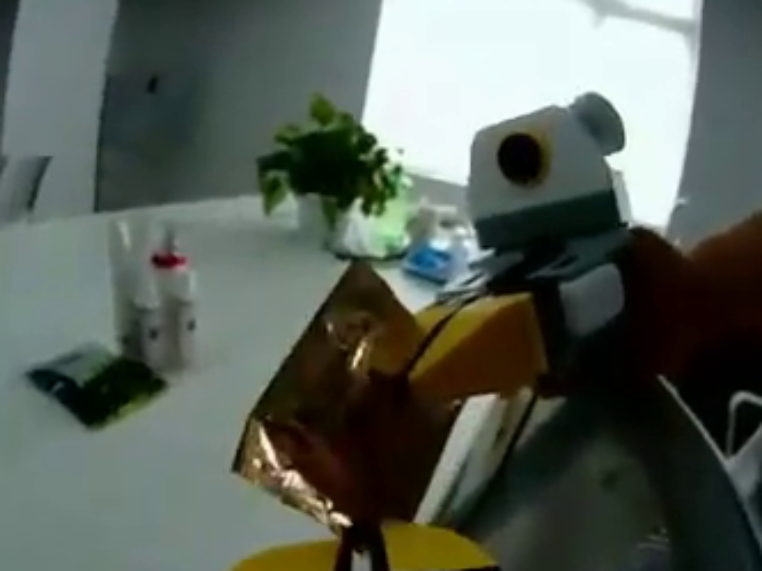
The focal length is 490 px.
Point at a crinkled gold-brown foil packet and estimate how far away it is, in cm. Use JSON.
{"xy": [340, 441], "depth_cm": 11.9}
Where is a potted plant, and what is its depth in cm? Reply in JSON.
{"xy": [324, 163], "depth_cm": 119.0}
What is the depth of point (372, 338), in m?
0.127
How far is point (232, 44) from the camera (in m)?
2.841
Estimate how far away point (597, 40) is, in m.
2.043
